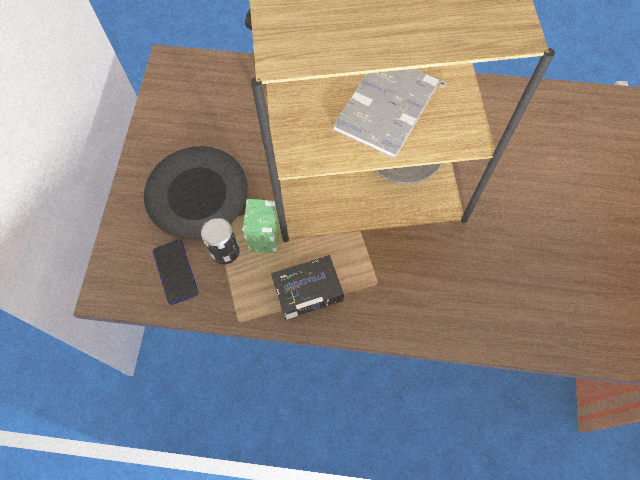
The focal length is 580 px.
In the actual world, the plate located at (x=194, y=190) is how far from the book located at (x=386, y=108)?
Options: 0.97 m | 0.53 m
0.53 m
Estimate the camera's range to pixel (x=182, y=298).
Options: 0.38 m | 1.30 m | 2.39 m | 0.70 m
1.30 m
How far away from the viewer does the box located at (x=307, y=287) sit?
Options: 1.25 m | 0.73 m
1.25 m
distance camera the plate located at (x=194, y=190)
Options: 0.71 m | 1.41 m
1.41 m
is the camera less than 0.5 m away from the book located at (x=386, y=108)
Options: No | Yes
No
